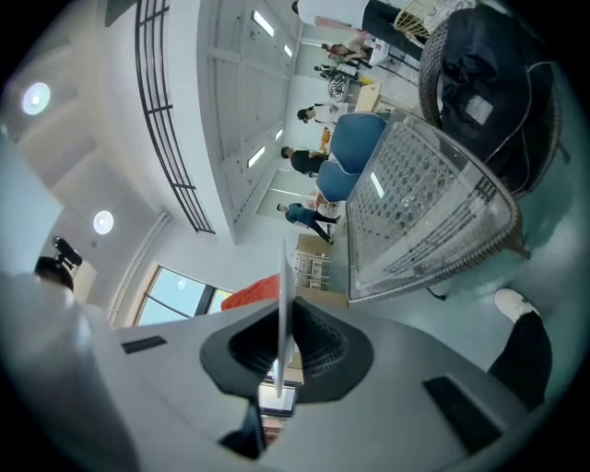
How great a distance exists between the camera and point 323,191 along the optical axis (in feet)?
4.51

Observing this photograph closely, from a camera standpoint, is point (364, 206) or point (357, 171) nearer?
point (364, 206)

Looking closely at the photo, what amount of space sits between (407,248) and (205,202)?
300.6 centimetres

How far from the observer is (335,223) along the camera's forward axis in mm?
3662

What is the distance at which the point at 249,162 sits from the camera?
2964 millimetres

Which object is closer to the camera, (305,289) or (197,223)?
(305,289)

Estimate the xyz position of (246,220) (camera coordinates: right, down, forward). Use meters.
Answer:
(-1.466, -0.362, 4.091)

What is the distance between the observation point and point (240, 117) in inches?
92.66

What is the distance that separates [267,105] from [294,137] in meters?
2.09

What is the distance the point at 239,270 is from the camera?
3.25 meters

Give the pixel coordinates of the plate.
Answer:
[284, 313]

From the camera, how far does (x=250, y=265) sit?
11.063ft

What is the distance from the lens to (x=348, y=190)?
1.22 m

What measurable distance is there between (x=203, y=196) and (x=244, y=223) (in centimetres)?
179.2

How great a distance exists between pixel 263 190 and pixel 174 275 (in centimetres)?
396.2

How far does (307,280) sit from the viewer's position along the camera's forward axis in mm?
2817

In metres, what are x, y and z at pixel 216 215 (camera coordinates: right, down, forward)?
(-1.649, -0.366, 2.680)

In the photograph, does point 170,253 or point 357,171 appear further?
point 170,253

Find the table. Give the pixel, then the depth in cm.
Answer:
(423, 213), 28.7 cm

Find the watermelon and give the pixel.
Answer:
(254, 293)
